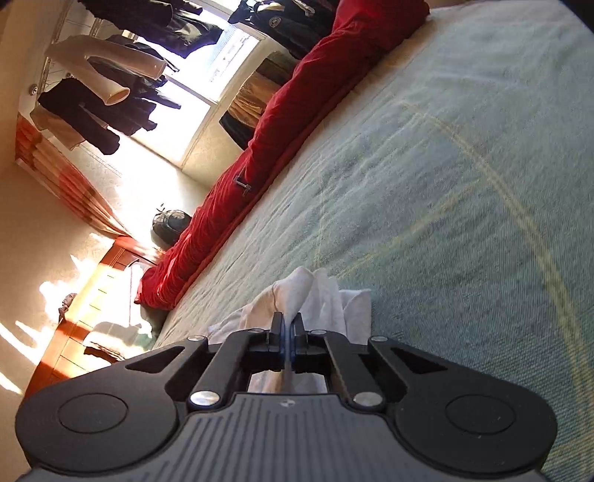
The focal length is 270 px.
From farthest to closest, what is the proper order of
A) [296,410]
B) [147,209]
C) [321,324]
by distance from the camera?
[147,209] > [321,324] > [296,410]

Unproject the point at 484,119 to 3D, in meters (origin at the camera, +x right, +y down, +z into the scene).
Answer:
(0.144, -0.098, 0.146)

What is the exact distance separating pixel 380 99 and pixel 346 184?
0.624ft

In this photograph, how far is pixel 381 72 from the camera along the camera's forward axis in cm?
44.7

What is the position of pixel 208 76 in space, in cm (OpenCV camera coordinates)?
(-70.5, -158.2, 202.3)

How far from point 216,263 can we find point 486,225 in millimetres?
771

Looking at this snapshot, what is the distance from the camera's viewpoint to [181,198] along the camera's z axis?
2444 millimetres

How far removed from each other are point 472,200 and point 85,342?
162.5 centimetres

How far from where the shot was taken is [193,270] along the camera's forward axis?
106.8 centimetres

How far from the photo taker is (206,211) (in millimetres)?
1015

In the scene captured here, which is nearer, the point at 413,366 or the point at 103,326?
the point at 413,366

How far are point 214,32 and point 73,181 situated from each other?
1.485 metres

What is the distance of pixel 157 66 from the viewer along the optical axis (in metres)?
1.396

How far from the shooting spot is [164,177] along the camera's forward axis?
2462 mm

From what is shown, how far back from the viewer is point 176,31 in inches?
50.22

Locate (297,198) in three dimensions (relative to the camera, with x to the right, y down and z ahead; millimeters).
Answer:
(15, -86, 418)

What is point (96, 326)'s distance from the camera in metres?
1.192

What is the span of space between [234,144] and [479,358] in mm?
2582

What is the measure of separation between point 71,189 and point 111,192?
44.0 cm

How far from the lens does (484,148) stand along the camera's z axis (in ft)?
0.450

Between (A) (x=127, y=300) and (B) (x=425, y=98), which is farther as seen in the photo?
(A) (x=127, y=300)

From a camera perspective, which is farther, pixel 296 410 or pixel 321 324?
pixel 321 324

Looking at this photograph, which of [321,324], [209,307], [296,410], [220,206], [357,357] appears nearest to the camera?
[296,410]
